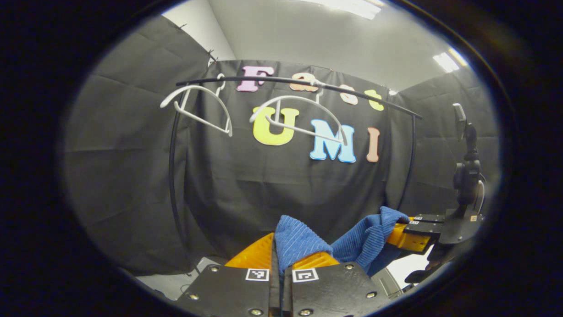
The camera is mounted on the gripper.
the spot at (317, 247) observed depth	94 mm
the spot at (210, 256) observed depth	896 mm
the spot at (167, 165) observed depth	783 mm
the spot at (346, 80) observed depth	1085 mm
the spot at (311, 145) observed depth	941 mm
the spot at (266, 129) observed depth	993 mm
